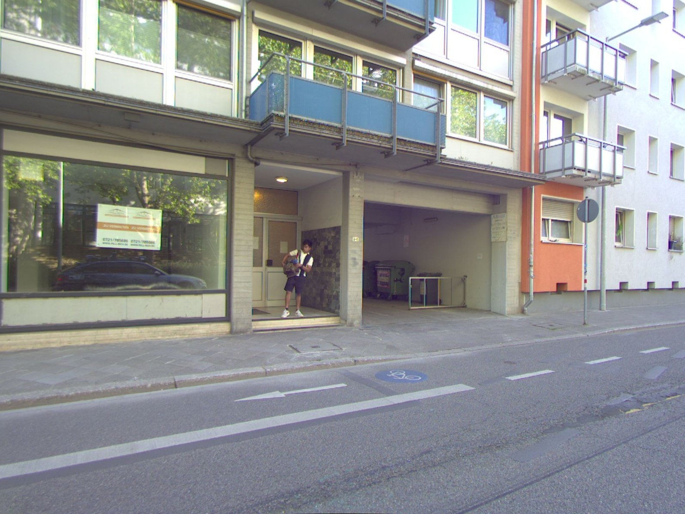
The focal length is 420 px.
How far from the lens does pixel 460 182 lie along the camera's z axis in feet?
36.7

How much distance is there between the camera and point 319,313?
9506mm

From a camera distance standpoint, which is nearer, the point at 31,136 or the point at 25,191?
the point at 31,136

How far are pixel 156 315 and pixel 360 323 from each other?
416cm

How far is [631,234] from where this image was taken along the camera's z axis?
1524 cm

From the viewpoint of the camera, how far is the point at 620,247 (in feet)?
48.6

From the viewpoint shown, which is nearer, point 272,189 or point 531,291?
point 272,189

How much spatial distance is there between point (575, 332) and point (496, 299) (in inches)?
108

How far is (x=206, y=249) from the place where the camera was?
944cm

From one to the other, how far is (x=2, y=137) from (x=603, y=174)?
46.5 ft

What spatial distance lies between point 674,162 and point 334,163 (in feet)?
52.4

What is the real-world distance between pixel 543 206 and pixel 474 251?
2.50 m

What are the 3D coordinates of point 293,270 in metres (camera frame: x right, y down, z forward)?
(-1.07, 0.28, 9.06)

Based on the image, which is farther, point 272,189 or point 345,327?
point 272,189

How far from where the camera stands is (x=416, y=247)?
51.3 ft

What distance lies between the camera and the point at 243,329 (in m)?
8.28

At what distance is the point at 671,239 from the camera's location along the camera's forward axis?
55.6ft

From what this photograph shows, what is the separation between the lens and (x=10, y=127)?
656 cm

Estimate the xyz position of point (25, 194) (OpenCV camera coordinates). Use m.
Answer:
(-8.05, -1.52, 10.79)

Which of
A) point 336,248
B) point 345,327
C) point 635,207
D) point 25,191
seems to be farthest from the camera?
point 635,207

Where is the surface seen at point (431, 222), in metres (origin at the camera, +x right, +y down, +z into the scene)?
(3.15, -1.18, 14.98)

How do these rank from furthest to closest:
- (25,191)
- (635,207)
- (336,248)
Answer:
1. (635,207)
2. (25,191)
3. (336,248)

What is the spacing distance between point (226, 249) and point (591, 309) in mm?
11200
